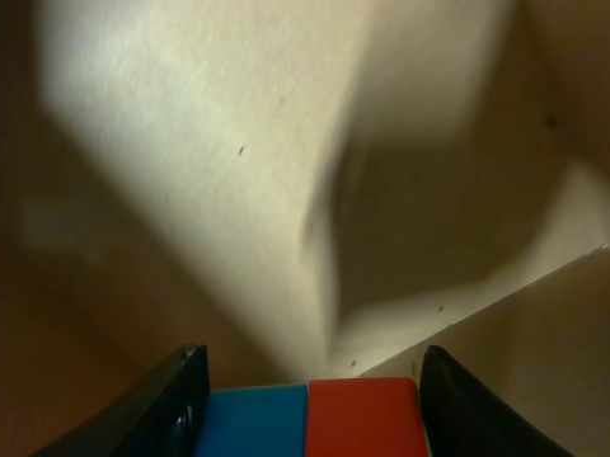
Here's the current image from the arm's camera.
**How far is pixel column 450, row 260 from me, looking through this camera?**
About 6.3 inches

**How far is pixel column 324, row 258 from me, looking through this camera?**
About 6.1 inches

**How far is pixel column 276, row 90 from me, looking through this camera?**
About 5.0 inches

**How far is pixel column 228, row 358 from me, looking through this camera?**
About 6.7 inches

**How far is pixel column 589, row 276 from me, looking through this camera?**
About 6.2 inches

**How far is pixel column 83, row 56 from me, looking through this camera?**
About 4.6 inches

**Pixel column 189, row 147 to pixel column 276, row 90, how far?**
About 1.3 inches

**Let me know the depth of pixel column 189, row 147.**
About 5.2 inches

